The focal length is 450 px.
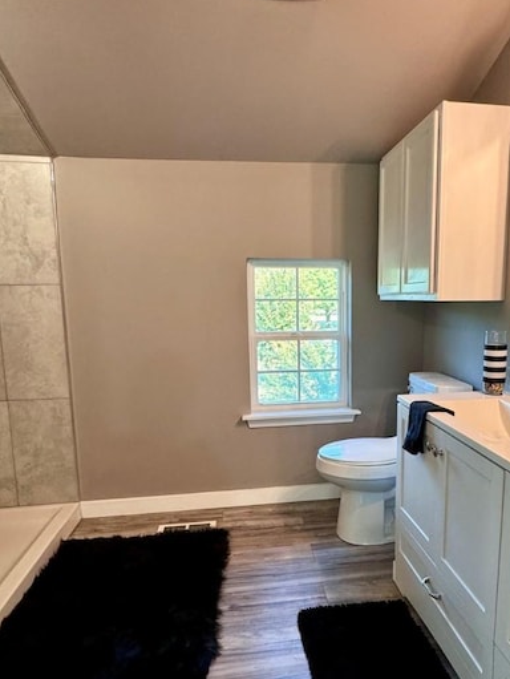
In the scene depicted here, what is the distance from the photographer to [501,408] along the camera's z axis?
1.76 metres

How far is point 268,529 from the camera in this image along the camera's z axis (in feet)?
8.52

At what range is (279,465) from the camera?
292 centimetres

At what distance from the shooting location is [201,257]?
280 centimetres

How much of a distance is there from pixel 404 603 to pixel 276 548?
760 millimetres

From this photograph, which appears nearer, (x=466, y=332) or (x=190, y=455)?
(x=466, y=332)

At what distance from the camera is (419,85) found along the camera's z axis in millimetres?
2194

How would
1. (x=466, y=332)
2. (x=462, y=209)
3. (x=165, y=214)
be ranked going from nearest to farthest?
(x=462, y=209), (x=466, y=332), (x=165, y=214)

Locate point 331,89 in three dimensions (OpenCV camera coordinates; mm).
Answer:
(389, -1197, 2238)

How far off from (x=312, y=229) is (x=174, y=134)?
35.8 inches

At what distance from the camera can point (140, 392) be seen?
9.36ft

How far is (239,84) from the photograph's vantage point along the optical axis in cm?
223

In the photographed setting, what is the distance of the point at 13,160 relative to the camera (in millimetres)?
2689

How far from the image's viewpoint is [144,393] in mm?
2855

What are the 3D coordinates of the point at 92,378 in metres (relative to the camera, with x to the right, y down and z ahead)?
(-0.93, 0.25, 2.84)

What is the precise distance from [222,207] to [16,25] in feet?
3.82

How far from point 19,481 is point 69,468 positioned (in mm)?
287

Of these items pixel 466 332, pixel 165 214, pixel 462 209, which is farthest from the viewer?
pixel 165 214

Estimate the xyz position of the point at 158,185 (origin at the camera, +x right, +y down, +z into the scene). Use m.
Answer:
(-0.52, -0.87, 2.76)

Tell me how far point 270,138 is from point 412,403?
5.46 ft

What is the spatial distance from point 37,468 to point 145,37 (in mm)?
2333

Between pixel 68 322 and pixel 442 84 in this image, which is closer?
pixel 442 84

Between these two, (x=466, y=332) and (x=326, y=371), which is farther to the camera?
(x=326, y=371)
